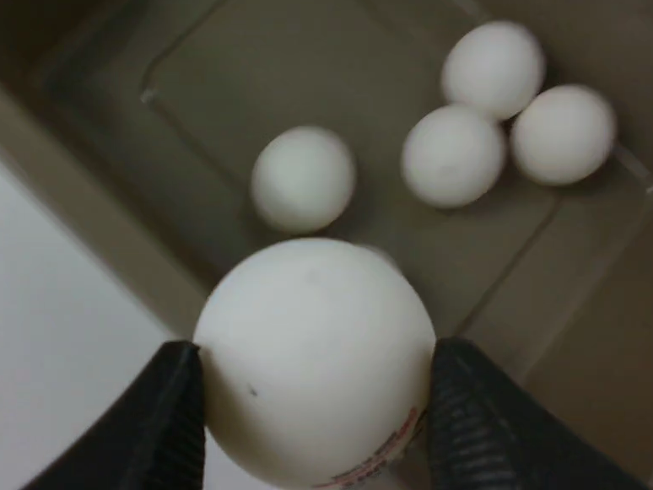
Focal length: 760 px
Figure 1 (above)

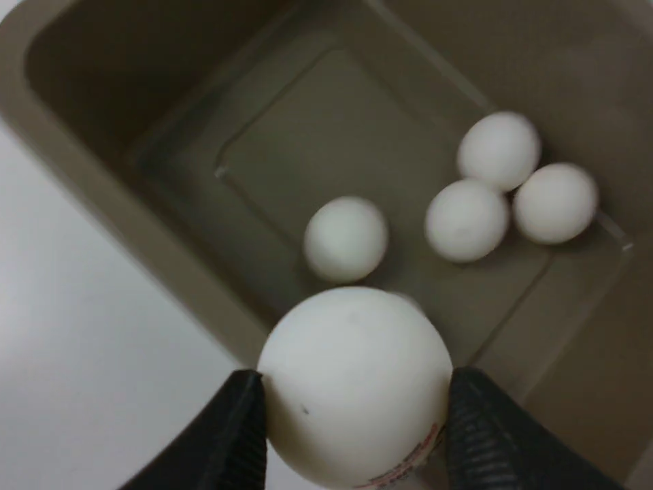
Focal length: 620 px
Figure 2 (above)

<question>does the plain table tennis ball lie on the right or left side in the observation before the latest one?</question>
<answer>right</answer>
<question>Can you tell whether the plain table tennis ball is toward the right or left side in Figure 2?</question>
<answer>right</answer>
